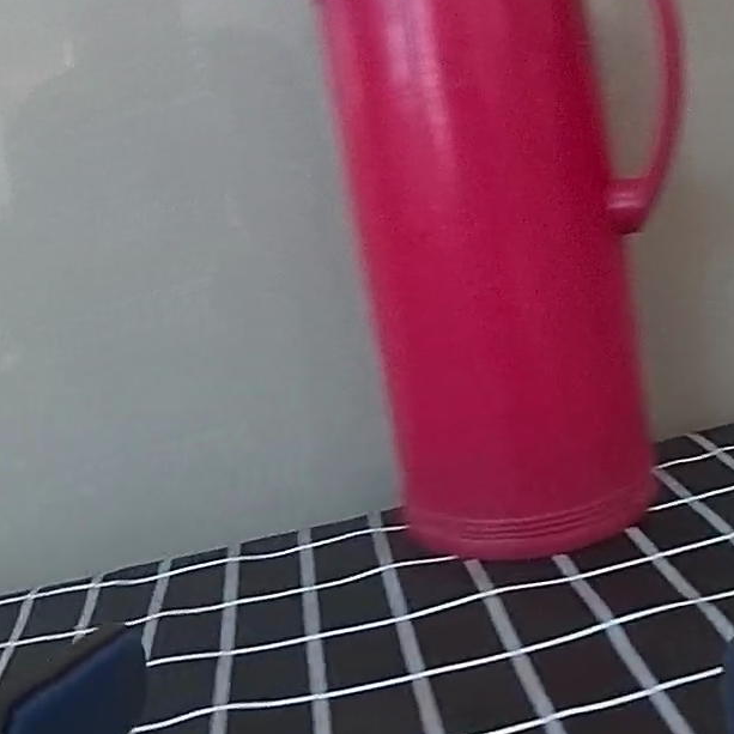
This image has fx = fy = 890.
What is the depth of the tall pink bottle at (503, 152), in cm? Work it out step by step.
True size ≈ 15.4 cm
Edges: (348, 179), (677, 122)
Size in pixels = √((677 - 348)² + (179 - 122)²) = 334 px
Depth = focal length · true size / size in pixels = 890 · 15.4 / 334 = 41.0 cm
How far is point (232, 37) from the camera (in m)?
0.445
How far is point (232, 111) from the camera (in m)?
0.456
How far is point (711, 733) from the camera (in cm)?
27.1
